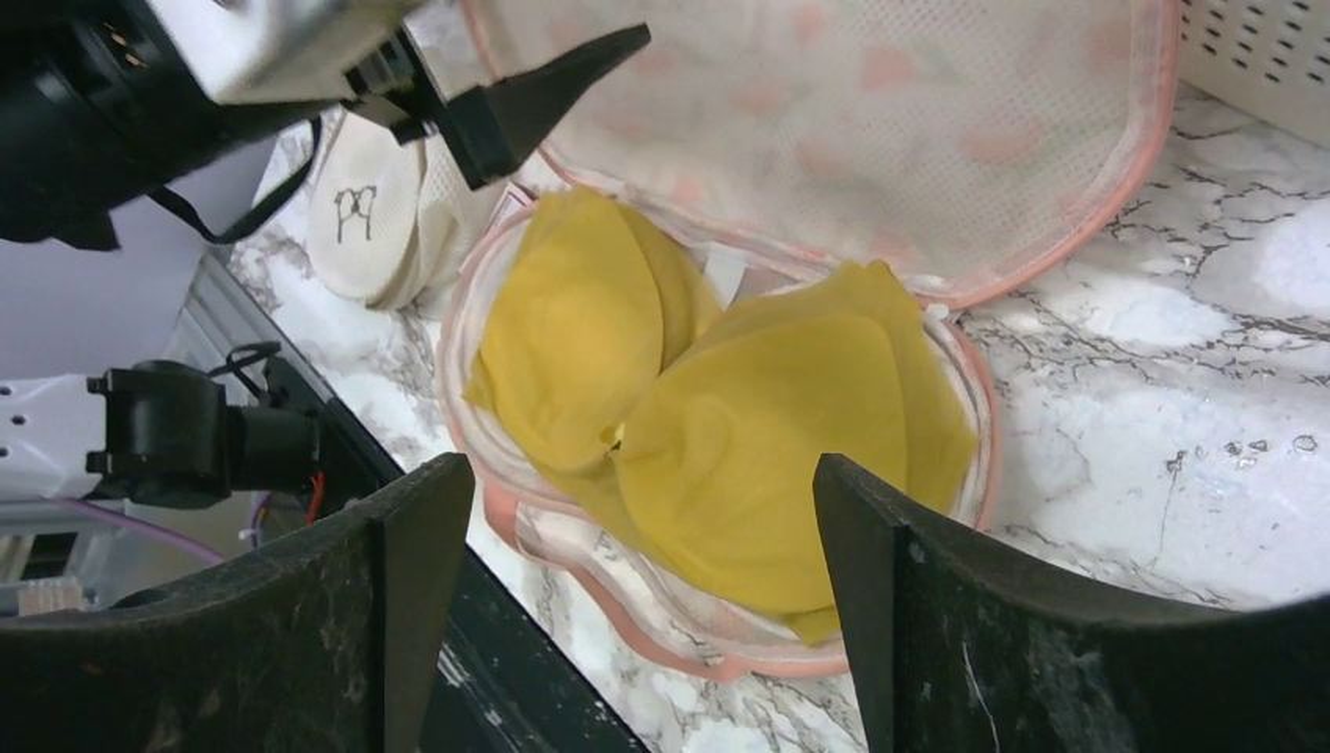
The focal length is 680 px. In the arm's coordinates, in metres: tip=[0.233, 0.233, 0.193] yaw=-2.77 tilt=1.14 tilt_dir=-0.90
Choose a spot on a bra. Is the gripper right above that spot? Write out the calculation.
Bra: pixel (737, 408)
Where the gripper would land: (874, 482)
Error right in the image ≈ -0.047 m
Error up in the image ≈ 0.032 m
Image right, in the arm's axes = (cos(yaw), sin(yaw)) = (cos(-2.77), sin(-2.77)) = (-0.932, -0.363)
Image up, in the arm's axes = (-sin(yaw), cos(yaw)) = (0.363, -0.932)
Move = error right × image right + error up × image up = -0.047 × (-0.932, -0.363) + 0.032 × (0.363, -0.932) = (0.055, -0.013) m
New position = tip + move = (0.233, 0.233) + (0.055, -0.013) = (0.288, 0.220) m
Length of the move = √(0.055² + (-0.013)²) = 0.057 m
Lined up (within 0.02 m)? 0.057 ≥ 0.02, so no
